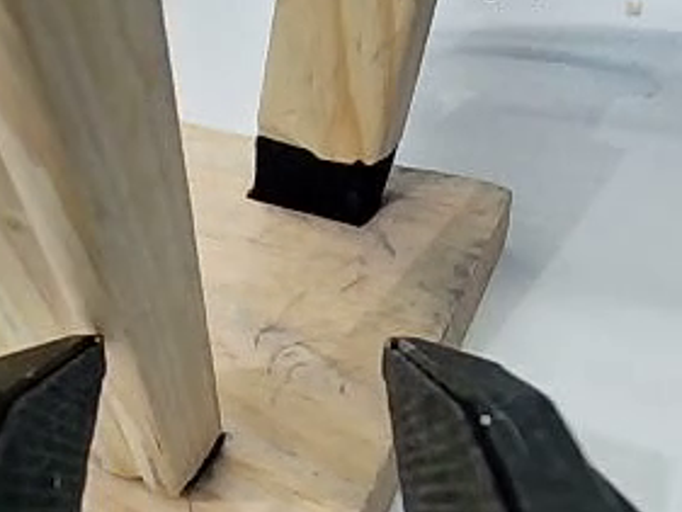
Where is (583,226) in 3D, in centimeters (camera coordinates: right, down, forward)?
(7.4, -0.8, 23.8)

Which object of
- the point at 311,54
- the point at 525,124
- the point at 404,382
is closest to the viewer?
the point at 404,382

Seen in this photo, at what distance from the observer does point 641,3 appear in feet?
1.133

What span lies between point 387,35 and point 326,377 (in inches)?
3.34

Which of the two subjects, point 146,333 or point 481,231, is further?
point 481,231

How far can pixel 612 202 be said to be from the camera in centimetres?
24.6

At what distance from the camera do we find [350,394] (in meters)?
0.165

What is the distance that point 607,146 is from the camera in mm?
270

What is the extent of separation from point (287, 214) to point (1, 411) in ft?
0.498

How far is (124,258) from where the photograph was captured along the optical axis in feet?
0.311

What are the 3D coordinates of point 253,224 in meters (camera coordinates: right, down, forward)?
(-0.026, -0.009, 0.213)

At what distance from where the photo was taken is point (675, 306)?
0.693ft

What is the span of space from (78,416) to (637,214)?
0.658 ft

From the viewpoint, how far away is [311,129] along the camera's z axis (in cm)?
20.4

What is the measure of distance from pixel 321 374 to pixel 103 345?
8.1cm

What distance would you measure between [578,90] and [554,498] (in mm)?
257

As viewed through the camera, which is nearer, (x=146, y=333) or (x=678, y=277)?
(x=146, y=333)

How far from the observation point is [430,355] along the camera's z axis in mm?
90

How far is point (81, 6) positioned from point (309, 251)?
134 mm

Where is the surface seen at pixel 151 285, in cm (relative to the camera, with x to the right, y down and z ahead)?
(-2.7, 0.4, 10.3)

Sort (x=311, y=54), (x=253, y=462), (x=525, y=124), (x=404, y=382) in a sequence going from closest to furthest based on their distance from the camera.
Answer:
(x=404, y=382), (x=253, y=462), (x=311, y=54), (x=525, y=124)

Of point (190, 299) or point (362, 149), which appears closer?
point (190, 299)

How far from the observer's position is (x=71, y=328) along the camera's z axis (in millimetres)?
102
